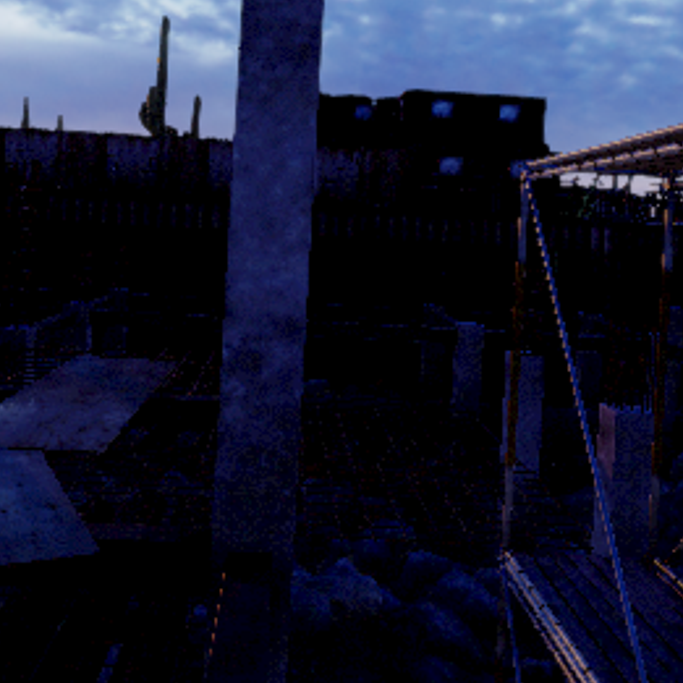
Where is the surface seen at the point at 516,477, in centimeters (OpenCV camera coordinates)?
(336, 249, 1696)

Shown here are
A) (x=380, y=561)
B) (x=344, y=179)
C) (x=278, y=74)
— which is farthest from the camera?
(x=344, y=179)

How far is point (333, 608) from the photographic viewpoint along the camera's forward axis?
1242 cm

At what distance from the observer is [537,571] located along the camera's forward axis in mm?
8609

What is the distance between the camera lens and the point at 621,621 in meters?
7.65

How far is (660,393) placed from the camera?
8829mm

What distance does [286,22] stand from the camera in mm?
5875

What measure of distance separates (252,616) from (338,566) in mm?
10338

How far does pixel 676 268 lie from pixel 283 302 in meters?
33.1

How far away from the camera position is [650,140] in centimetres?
557

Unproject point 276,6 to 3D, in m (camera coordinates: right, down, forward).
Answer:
(-0.49, -2.48, 5.85)

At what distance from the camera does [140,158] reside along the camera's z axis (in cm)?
3210

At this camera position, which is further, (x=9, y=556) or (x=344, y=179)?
(x=344, y=179)

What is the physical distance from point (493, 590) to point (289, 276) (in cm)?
1051

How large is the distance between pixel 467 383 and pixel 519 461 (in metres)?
5.34

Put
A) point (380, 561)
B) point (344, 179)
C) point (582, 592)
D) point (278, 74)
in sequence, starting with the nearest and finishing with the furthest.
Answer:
1. point (278, 74)
2. point (582, 592)
3. point (380, 561)
4. point (344, 179)

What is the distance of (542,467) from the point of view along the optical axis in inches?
1046

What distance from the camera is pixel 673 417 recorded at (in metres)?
22.3

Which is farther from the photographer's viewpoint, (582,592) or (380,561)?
(380,561)

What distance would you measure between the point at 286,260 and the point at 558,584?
170 inches

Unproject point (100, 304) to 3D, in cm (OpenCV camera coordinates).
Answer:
(-691, -117, 2373)

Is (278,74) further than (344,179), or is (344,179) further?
(344,179)

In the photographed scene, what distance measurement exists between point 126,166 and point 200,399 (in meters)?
23.0
